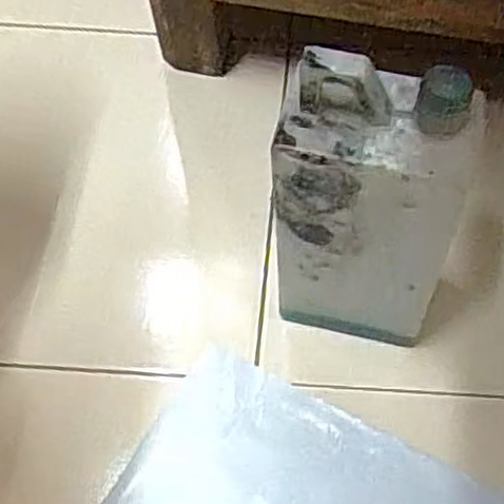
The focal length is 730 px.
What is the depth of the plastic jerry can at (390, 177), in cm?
41.3
